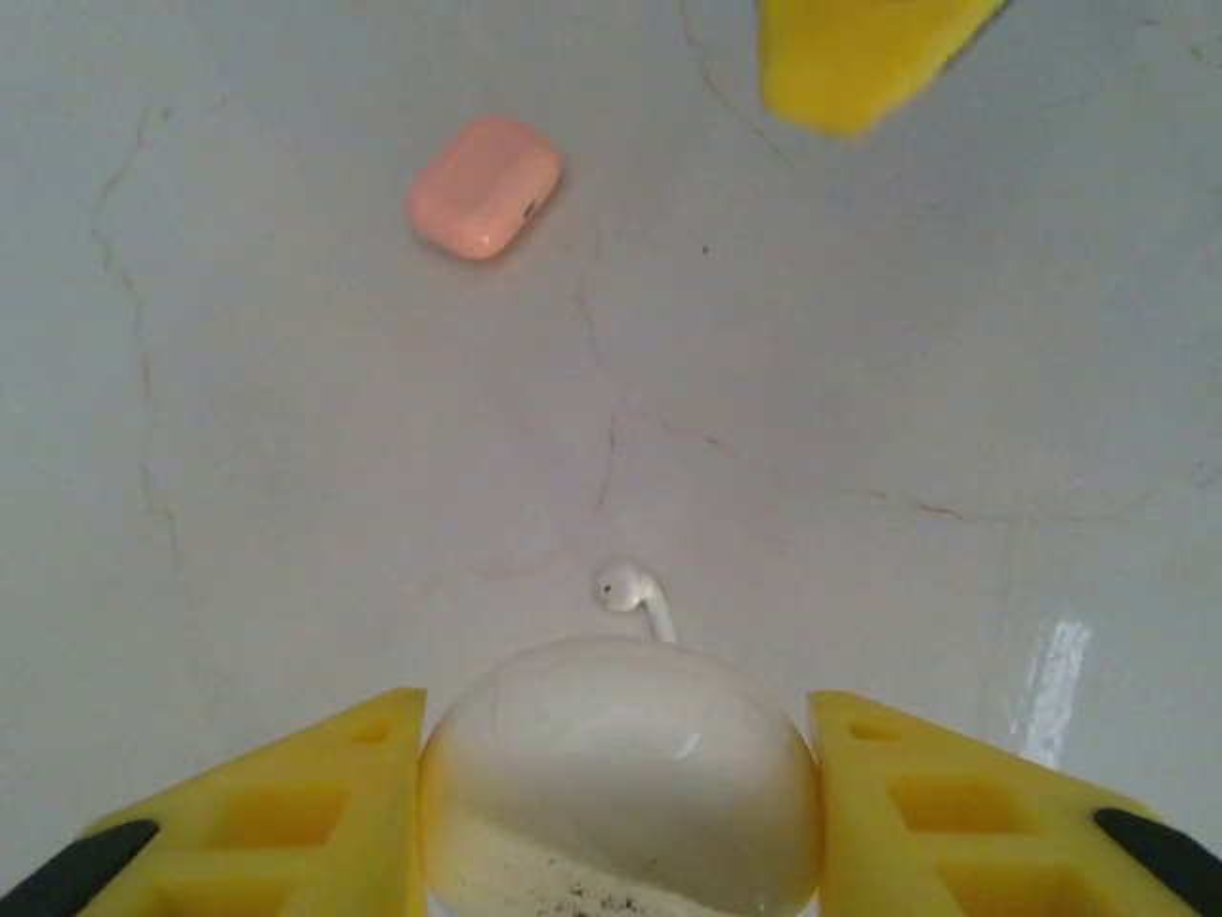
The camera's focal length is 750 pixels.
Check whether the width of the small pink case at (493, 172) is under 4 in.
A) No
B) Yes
B
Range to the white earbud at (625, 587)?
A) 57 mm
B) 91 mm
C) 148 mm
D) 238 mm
D
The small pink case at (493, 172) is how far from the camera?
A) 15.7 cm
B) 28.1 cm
B
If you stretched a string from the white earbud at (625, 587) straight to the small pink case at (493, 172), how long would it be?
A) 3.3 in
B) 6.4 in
B
